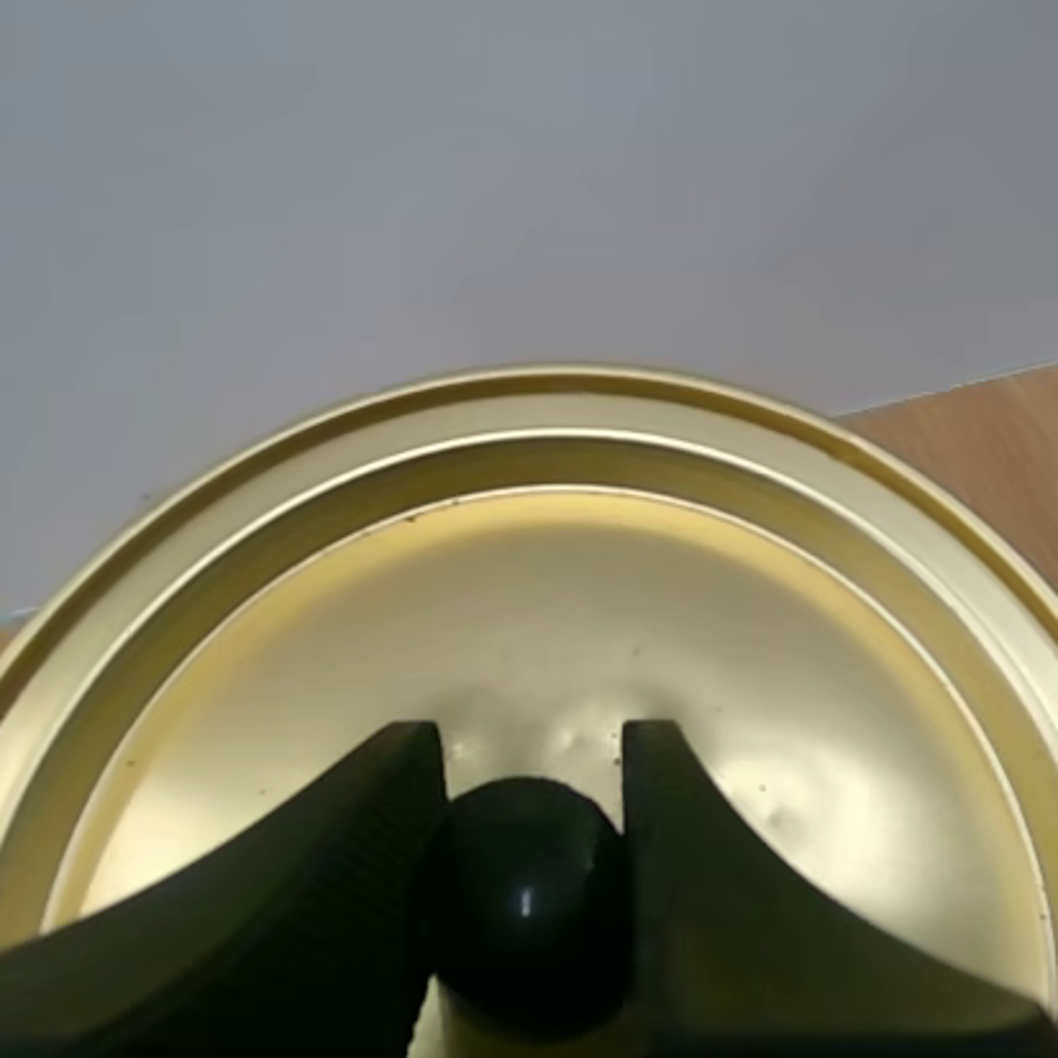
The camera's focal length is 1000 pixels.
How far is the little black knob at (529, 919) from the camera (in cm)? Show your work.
Real size ≈ 2.8 cm
Opposite edges: (529, 777), (529, 1038)
Apparent size = 1038 - 777 = 261 px
Distance from the camera = focal length × real size / apparent size = 1000 × 2.8 / 261 = 10.7 cm
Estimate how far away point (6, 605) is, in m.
0.389
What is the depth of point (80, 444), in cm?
33.2
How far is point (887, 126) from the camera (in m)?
0.270
